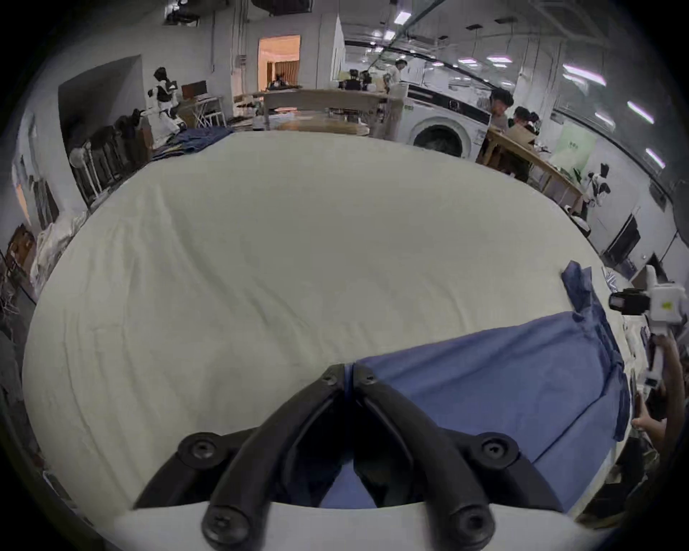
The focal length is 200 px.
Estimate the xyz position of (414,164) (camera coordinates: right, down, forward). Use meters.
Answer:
(0.193, -0.309, 0.491)

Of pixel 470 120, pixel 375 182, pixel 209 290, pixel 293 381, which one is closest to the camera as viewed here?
pixel 293 381

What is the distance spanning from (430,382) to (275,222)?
0.828 ft

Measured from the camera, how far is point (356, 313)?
0.187 m

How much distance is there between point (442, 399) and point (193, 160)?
0.712 metres

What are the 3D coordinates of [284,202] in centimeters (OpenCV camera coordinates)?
(-9.2, -11.2, 28.8)

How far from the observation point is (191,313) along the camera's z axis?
0.161 meters

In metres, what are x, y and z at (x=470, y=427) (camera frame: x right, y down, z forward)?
(0.108, 0.130, 0.122)

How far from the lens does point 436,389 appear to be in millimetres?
143

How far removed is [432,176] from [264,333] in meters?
0.507

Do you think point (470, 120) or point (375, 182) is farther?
point (470, 120)

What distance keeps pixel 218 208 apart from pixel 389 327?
0.293 m

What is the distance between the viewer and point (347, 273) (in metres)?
0.215

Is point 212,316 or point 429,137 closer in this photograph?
point 212,316

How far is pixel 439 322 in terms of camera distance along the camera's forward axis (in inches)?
7.46

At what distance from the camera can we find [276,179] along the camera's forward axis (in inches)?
13.17

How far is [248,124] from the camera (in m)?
3.045

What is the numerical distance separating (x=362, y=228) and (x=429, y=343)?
0.167m

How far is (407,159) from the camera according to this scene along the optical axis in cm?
50.9

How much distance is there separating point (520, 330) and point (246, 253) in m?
0.340

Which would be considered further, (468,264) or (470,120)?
(470,120)

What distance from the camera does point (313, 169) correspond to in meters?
0.379

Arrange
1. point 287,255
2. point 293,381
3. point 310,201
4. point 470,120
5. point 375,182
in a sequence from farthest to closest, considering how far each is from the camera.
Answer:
point 470,120
point 375,182
point 310,201
point 287,255
point 293,381
